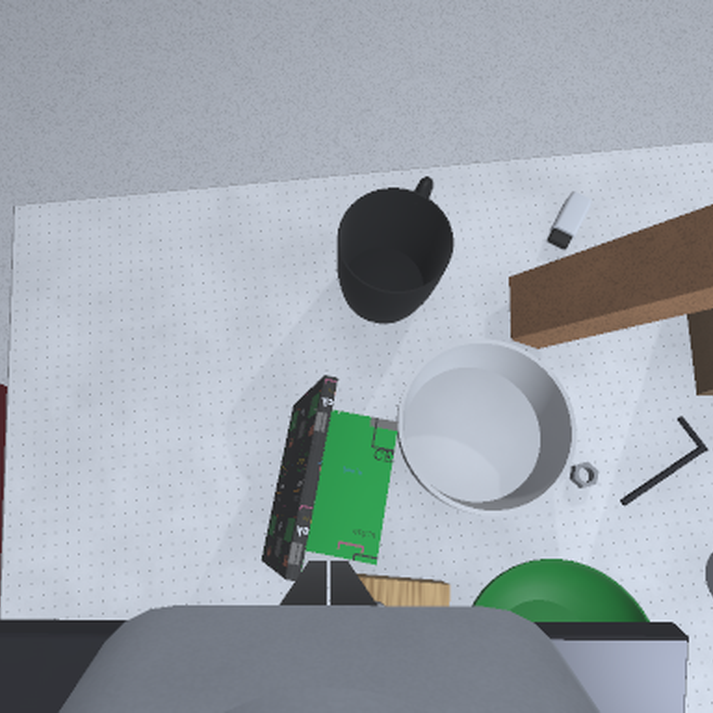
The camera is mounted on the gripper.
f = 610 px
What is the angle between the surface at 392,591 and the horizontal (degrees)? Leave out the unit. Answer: 1
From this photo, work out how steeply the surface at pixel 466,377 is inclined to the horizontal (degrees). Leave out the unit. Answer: 2
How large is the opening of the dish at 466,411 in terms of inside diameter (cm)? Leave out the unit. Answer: 11.1
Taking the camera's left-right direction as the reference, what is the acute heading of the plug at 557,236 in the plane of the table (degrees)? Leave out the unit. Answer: 61
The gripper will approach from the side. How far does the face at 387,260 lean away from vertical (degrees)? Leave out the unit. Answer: 90
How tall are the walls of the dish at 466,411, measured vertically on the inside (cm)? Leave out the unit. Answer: 3.8
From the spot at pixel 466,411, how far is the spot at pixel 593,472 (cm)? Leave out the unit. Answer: 9.7
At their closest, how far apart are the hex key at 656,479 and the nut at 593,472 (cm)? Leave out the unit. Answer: 2.1
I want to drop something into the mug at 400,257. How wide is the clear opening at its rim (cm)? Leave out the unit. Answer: 7.4
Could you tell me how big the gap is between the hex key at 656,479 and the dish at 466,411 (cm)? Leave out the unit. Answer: 6.0
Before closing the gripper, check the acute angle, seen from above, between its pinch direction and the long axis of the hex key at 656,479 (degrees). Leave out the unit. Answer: 31
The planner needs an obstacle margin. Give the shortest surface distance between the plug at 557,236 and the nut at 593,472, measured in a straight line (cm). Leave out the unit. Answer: 16.6
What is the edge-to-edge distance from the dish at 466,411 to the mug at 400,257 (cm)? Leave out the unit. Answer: 3.5
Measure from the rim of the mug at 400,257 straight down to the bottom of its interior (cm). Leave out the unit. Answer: 7.6
